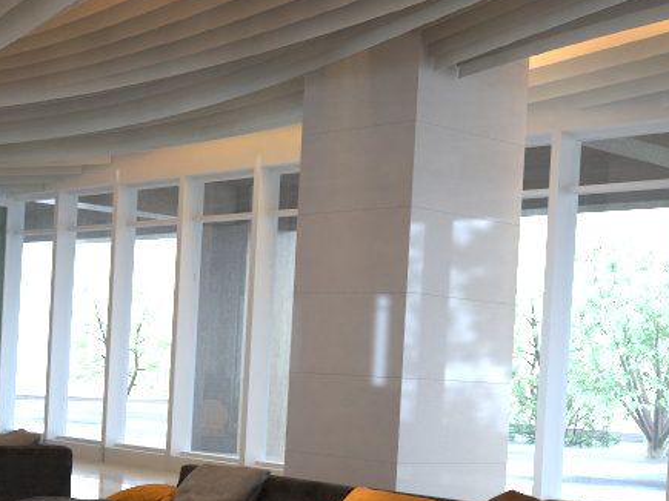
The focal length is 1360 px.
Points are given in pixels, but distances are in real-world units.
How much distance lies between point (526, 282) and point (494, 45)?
363cm

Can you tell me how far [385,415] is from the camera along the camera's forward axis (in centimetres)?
997

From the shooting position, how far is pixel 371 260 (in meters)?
10.2

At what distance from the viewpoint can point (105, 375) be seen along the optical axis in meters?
17.0

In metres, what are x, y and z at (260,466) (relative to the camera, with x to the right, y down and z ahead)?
(-0.81, 2.37, 14.85)

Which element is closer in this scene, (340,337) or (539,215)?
(340,337)

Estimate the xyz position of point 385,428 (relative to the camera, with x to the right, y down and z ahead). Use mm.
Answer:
(373, 1305, 9955)

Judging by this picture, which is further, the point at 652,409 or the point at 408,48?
the point at 652,409

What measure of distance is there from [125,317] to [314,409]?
7.11 metres

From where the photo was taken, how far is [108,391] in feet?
55.6

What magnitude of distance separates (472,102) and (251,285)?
206 inches

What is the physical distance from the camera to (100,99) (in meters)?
13.1

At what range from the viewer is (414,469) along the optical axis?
9955 millimetres

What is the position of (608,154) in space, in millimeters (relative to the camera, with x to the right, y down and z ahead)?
(2387, -826, 12050)

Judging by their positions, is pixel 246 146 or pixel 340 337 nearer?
pixel 340 337

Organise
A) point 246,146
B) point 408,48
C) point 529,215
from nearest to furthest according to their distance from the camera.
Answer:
point 408,48 → point 529,215 → point 246,146

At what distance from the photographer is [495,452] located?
10589mm

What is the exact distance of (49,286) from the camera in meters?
18.6

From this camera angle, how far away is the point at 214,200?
52.8ft

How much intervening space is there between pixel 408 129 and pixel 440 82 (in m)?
0.46

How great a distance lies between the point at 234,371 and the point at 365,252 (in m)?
5.57

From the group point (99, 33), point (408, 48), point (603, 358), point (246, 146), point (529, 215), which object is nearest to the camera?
point (408, 48)

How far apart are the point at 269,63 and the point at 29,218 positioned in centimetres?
912
